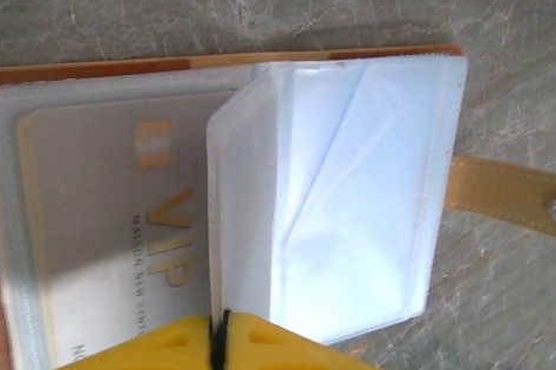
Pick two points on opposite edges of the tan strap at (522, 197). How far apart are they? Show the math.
Physical size ≈ 2.0 cm
Edges: (517, 224), (529, 168)
Size in pixels = √((529 − 517)² + (224 − 168)²) = 57 px
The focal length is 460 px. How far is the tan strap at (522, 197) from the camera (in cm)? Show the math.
Depth = focal length × physical size ÷ size in pixels = 460 × 2.0 ÷ 57 = 16.1 cm
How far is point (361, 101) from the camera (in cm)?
13.1
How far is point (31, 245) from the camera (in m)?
0.10
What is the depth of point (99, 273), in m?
0.11
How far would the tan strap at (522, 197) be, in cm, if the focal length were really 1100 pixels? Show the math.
Depth = focal length × physical size ÷ size in pixels = 1100 × 2.0 ÷ 57 = 38.6 cm
